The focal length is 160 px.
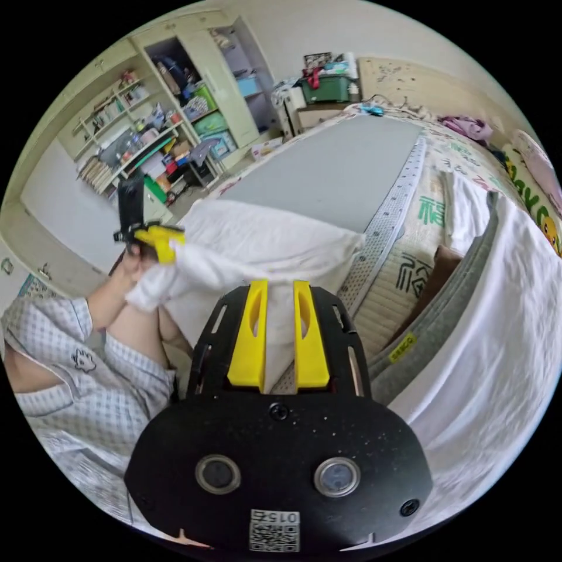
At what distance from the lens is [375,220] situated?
0.324 meters

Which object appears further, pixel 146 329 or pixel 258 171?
pixel 258 171

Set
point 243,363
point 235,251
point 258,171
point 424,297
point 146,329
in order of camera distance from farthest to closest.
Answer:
point 258,171 → point 146,329 → point 235,251 → point 424,297 → point 243,363

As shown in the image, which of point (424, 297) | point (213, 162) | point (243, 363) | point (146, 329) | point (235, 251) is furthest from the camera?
point (213, 162)

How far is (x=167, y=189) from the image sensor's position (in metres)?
1.875

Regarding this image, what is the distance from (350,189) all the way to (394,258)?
23.6 centimetres

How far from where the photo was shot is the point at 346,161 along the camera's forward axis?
18.19 inches

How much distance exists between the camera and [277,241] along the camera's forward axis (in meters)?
0.317

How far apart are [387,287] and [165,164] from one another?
2877 millimetres

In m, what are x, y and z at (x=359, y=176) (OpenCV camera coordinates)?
(0.242, -0.330, 0.407)

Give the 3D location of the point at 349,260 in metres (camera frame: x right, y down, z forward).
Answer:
(0.126, -0.044, 0.286)

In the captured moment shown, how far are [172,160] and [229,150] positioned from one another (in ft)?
2.958

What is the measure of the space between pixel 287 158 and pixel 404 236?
564 millimetres

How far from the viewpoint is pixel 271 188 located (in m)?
0.484

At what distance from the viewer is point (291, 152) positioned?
603 millimetres

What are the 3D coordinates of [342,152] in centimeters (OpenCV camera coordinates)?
(24.5, -52.6, 50.5)

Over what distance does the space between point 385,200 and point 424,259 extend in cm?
18.7

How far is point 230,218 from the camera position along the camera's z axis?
39.0cm

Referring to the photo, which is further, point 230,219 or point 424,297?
point 230,219

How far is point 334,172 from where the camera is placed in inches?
17.52

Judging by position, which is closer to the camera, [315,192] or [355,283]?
[355,283]

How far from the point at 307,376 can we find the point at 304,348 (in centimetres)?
1.3

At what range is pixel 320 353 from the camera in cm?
6.9
